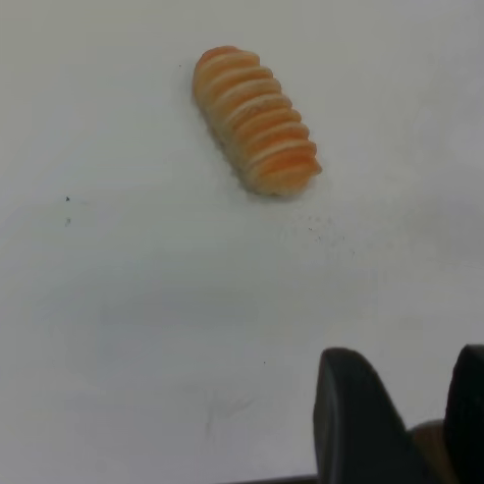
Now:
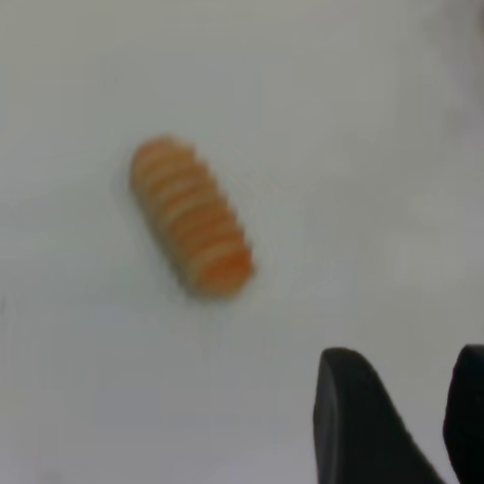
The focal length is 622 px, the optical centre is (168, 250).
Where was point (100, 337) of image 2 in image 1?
[161, 239]
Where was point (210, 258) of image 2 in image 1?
[272, 155]
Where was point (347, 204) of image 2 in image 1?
[416, 114]
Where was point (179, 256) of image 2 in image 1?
[241, 157]
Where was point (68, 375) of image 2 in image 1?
[130, 272]
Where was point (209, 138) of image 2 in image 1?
[273, 52]
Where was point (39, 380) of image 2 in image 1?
[102, 276]
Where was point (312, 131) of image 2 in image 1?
[380, 44]
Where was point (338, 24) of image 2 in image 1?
out of view
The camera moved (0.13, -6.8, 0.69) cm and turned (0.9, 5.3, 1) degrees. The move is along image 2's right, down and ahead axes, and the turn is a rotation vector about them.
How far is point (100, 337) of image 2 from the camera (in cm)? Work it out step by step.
In image 1: (161, 239)
Lens distortion: small
Without the rotation = (161, 239) rotated by (-0.9, -5.3, -1) degrees = (103, 249)
Shift in y = 249 - 337 = -88 px
Pixels from centre = 249 - 250 = -1 px
Depth = (focal length · move down - pixels from centre · move ahead) / shift = (622 · (-6.8) - (-1) · 0.69) / (-88) = (-4229.6 - (-0.69)) / (-88) = -4228.91 / (-88) = 48.1 cm
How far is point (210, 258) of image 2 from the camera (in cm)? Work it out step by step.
In image 1: (272, 155)
Lens distortion: small
Without the rotation = (272, 155) rotated by (-0.9, -5.3, -1) degrees = (212, 165)
Shift in y = 165 - 258 = -93 px
Pixels from centre = 165 - 250 = -85 px
Depth = (focal length · move down - pixels from centre · move ahead) / shift = (622 · (-6.8) - (-85) · 0.69) / (-93) = (-4229.6 - (-58.65)) / (-93) = -4170.95 / (-93) = 44.8 cm
